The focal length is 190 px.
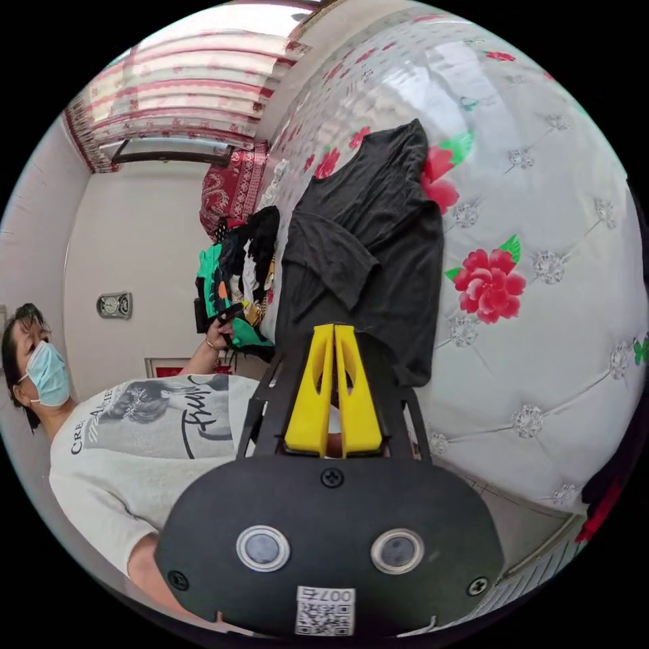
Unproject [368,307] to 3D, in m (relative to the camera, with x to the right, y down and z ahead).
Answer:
(0.072, -0.042, 0.306)

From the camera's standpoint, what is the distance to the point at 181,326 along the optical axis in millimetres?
2173

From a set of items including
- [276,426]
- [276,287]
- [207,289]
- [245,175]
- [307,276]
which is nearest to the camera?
[276,426]

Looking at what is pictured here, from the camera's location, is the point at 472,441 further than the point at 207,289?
No

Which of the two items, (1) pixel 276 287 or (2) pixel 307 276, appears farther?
(1) pixel 276 287

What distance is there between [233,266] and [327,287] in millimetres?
989

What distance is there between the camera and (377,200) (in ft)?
0.926

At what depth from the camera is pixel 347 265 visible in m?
0.335

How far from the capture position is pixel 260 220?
910 millimetres

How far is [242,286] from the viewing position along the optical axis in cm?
104.2

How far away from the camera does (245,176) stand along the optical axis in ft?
4.972

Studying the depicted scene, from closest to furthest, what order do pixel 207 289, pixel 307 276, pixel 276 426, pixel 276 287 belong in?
pixel 276 426
pixel 307 276
pixel 276 287
pixel 207 289

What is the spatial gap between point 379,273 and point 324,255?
0.568ft

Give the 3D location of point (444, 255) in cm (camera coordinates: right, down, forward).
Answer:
(15.0, -9.7, 19.8)

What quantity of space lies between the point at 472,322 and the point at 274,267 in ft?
2.528

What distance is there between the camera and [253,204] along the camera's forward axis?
1.614 meters

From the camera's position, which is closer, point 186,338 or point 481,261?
point 481,261

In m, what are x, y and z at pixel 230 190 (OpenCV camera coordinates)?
(-0.991, -1.484, 1.513)

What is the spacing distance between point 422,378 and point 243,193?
7.368 feet

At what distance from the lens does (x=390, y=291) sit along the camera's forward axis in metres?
0.268

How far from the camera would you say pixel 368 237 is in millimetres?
301

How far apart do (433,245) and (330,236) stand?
0.251 meters

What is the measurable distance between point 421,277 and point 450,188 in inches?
5.37
